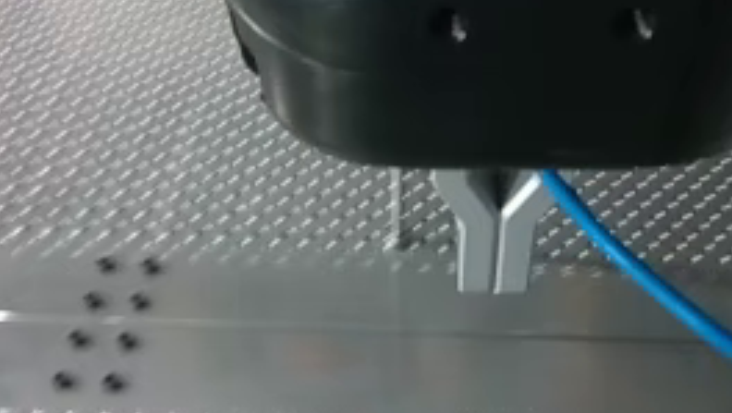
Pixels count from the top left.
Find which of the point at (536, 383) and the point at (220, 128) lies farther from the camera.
point at (220, 128)
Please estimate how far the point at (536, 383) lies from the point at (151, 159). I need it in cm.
34.0
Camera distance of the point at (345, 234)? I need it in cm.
60.4
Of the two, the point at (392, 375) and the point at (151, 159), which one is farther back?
point at (151, 159)
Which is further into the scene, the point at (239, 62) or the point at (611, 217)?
point at (239, 62)
